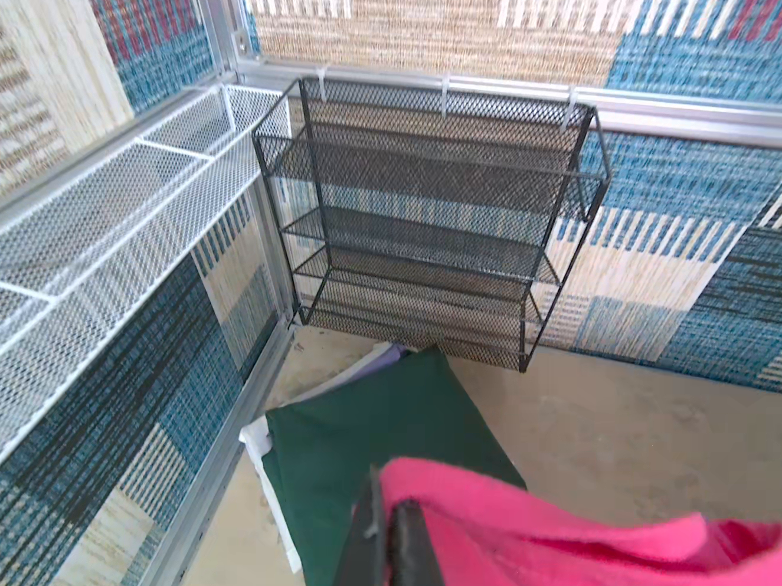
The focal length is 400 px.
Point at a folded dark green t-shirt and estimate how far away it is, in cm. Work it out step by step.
Pixel: (361, 432)
Opposite edges: (285, 518), (472, 402)
Span in the image = √((472 − 285)² + (518 − 402)²) = 220 px
True span ≈ 25.5 cm
Distance = focal length × true span / span in the image = 400 × 25.5 / 220 = 46.4 cm
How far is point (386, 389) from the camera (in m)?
0.53
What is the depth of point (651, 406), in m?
0.58
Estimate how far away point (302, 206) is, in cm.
61.8
